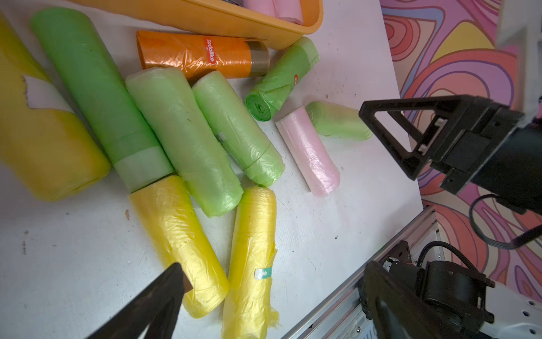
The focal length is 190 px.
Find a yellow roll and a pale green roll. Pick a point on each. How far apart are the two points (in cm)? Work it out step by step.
Yellow roll: pixel (161, 202), depth ≈ 16.9 cm
Pale green roll: pixel (159, 87), depth ≈ 17.0 cm
Offset in the image plane ≈ 9.7 cm
Depth offset = 17.0 − 16.9 = 0.1 cm
Straight-line distance = √(offset in the image plane² + depth offset²) = √(9.7² + 0.1²) = 9.7 cm
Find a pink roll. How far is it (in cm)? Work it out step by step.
Location: (319, 170)
Edges: (289, 114), (331, 192)
Span in pixels = √((331 − 289)² + (192 − 114)²) = 89 px
Actual span ≈ 12.5 cm
Depth = focal length × actual span ÷ span in pixels = 190 × 12.5 ÷ 89 = 26.7 cm
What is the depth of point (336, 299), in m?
0.326
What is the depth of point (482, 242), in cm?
50.2
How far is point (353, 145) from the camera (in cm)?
39.8
